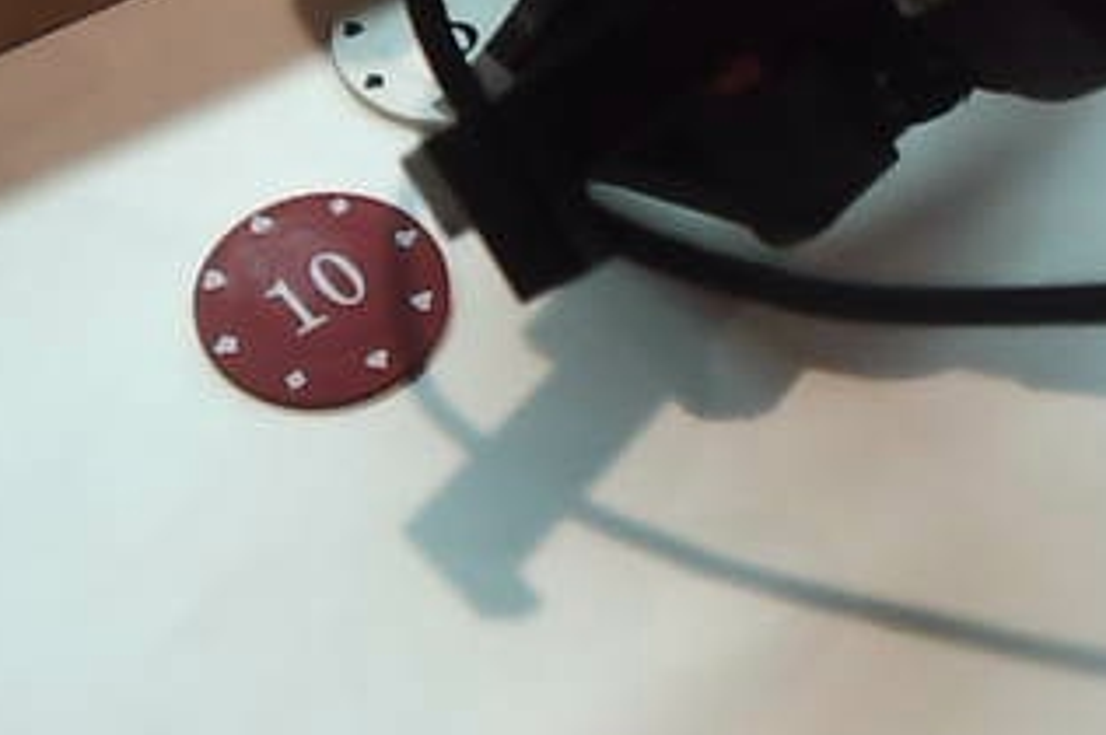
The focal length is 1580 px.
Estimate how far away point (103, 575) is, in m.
0.222
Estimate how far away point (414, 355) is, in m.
0.239
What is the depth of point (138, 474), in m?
0.230
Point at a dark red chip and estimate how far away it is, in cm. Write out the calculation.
Pixel: (323, 299)
Opposite edges: (196, 322), (444, 281)
Size in pixels = √((444 - 196)² + (322 - 281)²) = 251 px
Real size ≈ 3.8 cm
Depth = focal length · real size / size in pixels = 1580 · 3.8 / 251 = 23.9 cm
